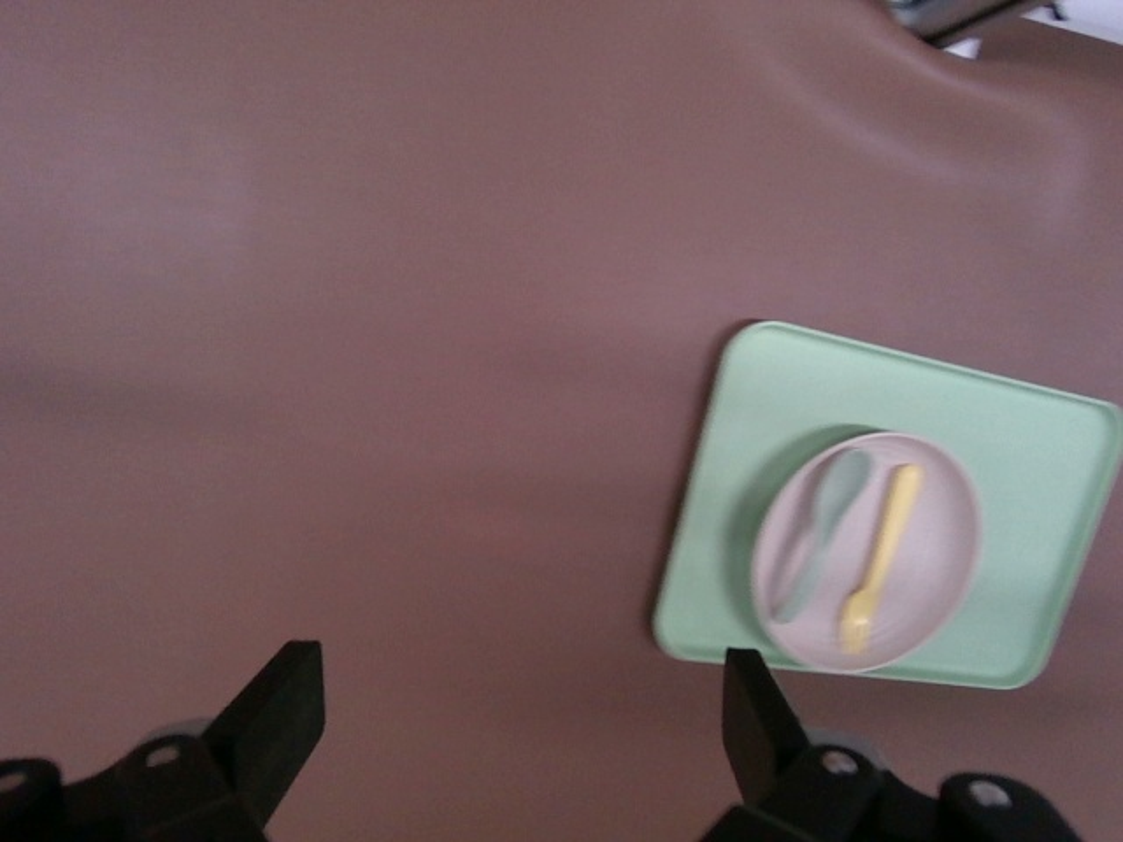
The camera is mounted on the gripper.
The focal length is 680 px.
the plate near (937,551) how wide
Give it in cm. roughly 20.2 centimeters
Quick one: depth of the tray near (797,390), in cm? About 51.0 centimeters.
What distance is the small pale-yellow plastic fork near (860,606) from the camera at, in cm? Approximately 53.5 centimeters.
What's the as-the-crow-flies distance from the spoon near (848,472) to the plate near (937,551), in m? Approximately 0.110 meters.
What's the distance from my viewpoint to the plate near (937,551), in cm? It's about 54.5 centimeters away.
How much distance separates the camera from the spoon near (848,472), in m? Estimated at 0.519 meters.
